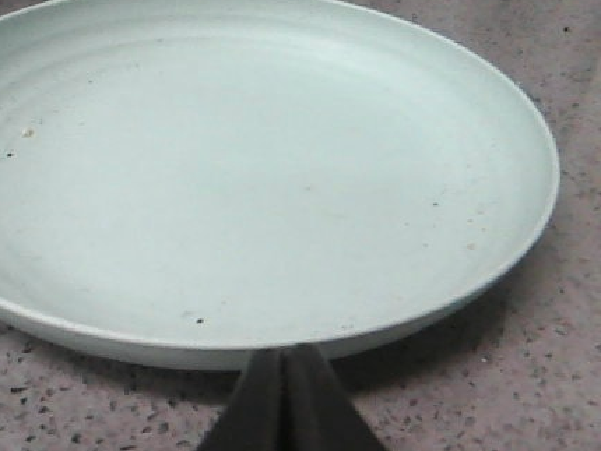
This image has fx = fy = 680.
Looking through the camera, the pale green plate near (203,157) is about 236 mm away.
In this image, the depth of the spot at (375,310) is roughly 186 mm.
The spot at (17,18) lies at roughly 254 mm from the camera.
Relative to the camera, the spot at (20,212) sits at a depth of 206 mm.
